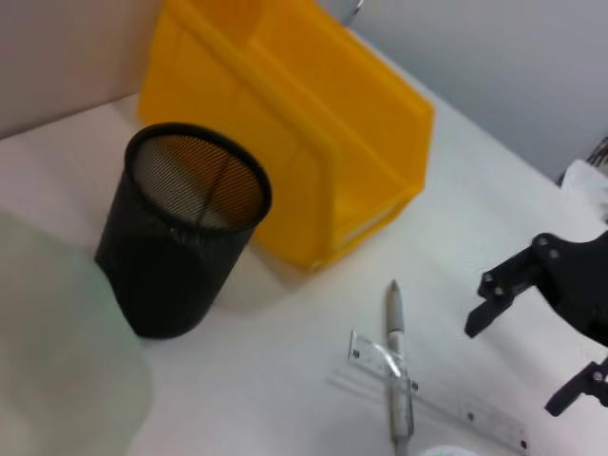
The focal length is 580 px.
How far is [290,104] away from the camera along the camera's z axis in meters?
0.371

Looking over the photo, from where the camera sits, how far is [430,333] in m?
0.467

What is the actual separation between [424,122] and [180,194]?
0.206 m

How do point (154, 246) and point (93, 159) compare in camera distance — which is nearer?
point (154, 246)

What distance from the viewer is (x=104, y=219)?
1.318 feet

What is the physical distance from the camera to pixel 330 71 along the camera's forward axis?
1.620ft

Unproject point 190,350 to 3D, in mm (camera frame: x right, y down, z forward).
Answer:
(-67, 75, 363)

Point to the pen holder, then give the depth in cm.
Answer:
[185, 228], 29.1 cm

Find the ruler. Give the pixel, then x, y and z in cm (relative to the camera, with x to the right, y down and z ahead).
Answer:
(447, 409), at (10.8, 12.9, 41.8)

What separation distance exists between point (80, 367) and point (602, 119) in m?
0.767

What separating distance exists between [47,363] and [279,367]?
145 millimetres

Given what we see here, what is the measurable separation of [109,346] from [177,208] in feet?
0.373

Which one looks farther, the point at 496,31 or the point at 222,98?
the point at 496,31

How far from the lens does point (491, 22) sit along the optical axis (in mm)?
766

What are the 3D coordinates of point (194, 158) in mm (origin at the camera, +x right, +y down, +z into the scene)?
(-63, -44, 355)

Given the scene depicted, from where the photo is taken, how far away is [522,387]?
1.549 feet

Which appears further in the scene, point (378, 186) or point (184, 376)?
point (378, 186)

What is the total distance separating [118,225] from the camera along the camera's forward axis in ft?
1.025

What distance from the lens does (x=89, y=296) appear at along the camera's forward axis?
297mm
